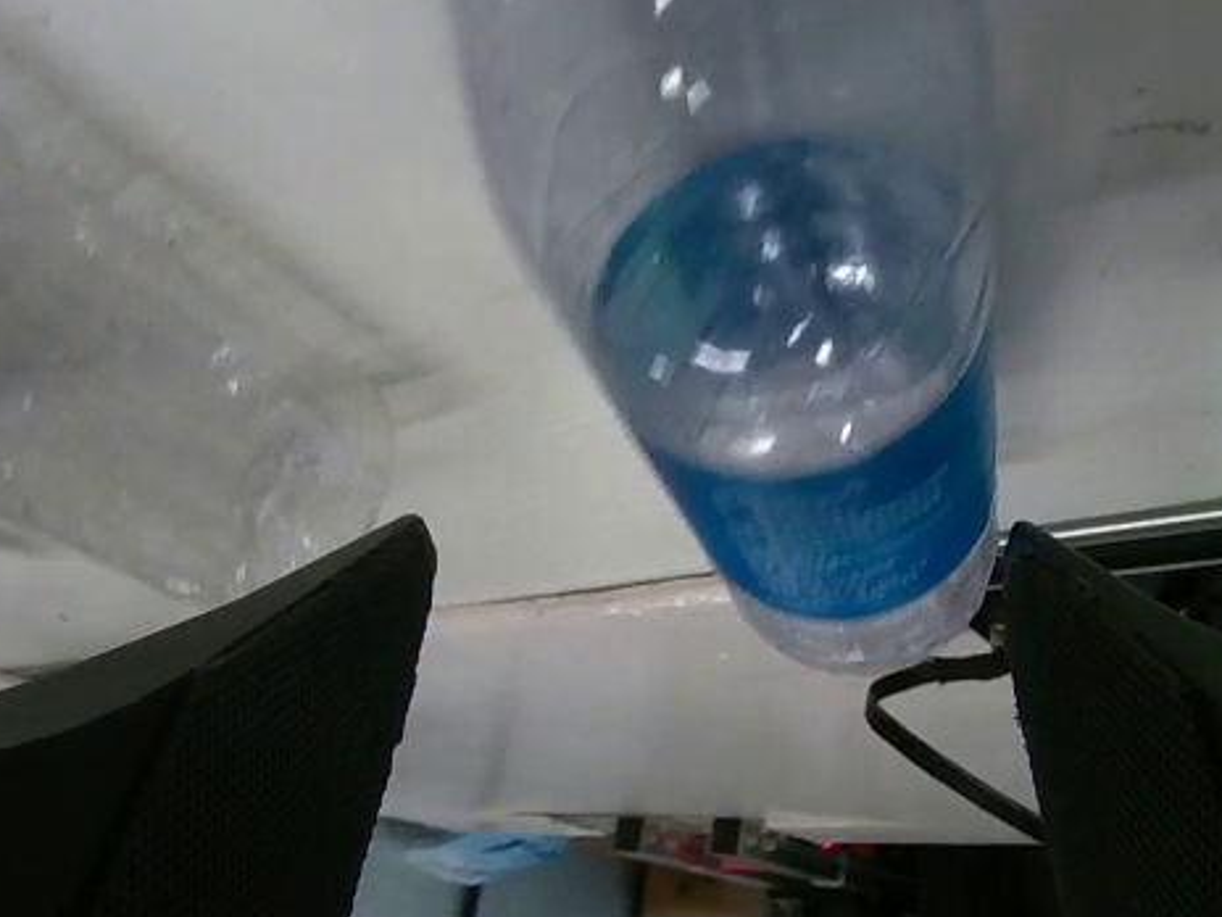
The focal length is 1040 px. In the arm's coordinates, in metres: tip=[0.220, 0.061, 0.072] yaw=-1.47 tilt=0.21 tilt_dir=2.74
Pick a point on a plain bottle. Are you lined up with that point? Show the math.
Plain bottle: pixel (130, 415)
Spot straight below the gripper: (725, 468)
Error right in the image ≈ -0.170 m
Error up in the image ≈ -0.100 m, after correcting for the viewing angle (in raw pixels, the point is above the landing spot)
Image right, in the arm's axes = (cos(yaw), sin(yaw)) = (cos(-1.47), sin(-1.47)) = (0.101, -0.995)
Image up, in the arm's axes = (-sin(yaw), cos(yaw)) = (0.995, 0.101)
Move = error right × image right + error up × image up = -0.170 × (0.101, -0.995) + (-0.100) × (0.995, 0.101) = (-0.117, 0.159) m
New position = tip + move = (0.220, 0.061) + (-0.117, 0.159) = (0.103, 0.220) m
Length of the move = √((-0.117)² + 0.159²) = 0.197 m
Lined up (within 0.02 m)? 0.197 ≥ 0.02, so no
